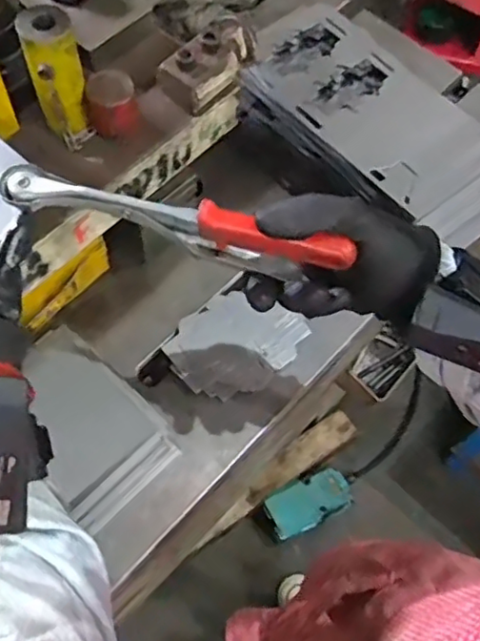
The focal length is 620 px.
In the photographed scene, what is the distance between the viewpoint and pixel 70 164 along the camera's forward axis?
0.523 m

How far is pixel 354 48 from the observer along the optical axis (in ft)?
2.257

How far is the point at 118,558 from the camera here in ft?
1.658

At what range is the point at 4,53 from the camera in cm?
52.6

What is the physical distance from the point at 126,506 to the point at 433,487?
1298 millimetres

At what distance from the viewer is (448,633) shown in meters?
0.289

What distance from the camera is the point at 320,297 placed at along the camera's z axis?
14.74 inches

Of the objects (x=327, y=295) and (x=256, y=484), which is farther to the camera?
(x=256, y=484)

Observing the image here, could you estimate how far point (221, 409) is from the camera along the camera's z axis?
574mm

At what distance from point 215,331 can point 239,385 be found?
0.056 meters

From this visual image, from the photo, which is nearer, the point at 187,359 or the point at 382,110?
the point at 187,359

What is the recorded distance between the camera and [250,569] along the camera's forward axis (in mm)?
1390

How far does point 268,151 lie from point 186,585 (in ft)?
3.334

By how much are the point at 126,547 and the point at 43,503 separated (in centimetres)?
22.7

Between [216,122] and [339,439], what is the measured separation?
1.002 metres

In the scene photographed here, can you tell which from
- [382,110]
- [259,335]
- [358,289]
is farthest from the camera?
[382,110]

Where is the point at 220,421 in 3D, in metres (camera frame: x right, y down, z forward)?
(-0.018, 0.094, 0.573)

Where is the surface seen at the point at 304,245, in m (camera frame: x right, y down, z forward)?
(0.036, -0.042, 0.351)

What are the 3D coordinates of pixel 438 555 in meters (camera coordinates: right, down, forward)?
(0.196, 0.232, 0.599)

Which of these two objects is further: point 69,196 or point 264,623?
point 264,623

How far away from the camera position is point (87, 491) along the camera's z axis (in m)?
0.513

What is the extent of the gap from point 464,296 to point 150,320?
0.331 meters

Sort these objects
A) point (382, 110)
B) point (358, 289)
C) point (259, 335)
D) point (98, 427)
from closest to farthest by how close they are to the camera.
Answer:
point (358, 289) → point (98, 427) → point (259, 335) → point (382, 110)
